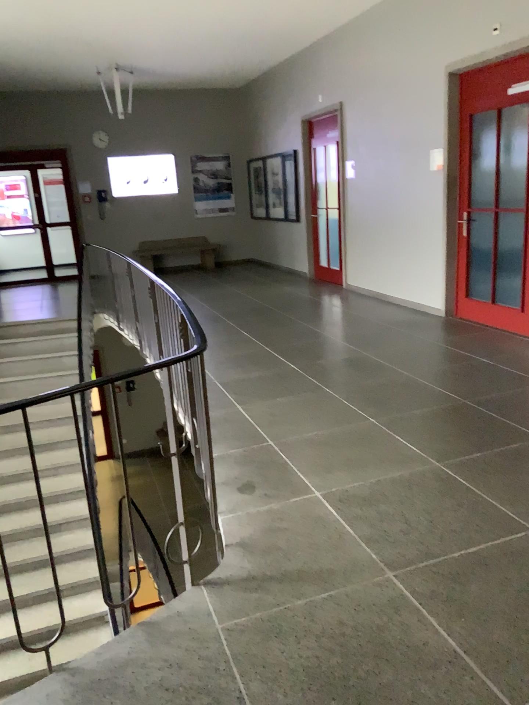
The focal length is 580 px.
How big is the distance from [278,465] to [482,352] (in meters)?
2.48

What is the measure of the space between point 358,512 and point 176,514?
0.88 meters

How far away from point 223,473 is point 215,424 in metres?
0.69

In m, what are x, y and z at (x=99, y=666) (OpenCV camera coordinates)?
(-0.53, 1.04, 1.90)

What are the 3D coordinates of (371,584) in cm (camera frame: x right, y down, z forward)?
(41, 90, 219)

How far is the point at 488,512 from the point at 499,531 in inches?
5.9

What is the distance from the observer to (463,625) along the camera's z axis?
1.96 m

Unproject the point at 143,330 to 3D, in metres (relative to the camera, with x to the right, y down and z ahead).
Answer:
(-0.92, -0.11, 4.48)

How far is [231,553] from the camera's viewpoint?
2439 millimetres

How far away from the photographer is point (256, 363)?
4992 mm

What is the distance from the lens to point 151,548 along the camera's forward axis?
214cm

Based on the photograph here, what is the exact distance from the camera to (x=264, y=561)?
2.37 m

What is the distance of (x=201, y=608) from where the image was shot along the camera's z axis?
6.97 ft

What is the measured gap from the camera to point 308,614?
6.76 feet

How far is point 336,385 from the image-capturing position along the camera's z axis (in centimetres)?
435

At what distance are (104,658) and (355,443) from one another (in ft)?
6.10

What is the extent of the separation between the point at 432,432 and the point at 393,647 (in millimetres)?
1729

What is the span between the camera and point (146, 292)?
4.78 m
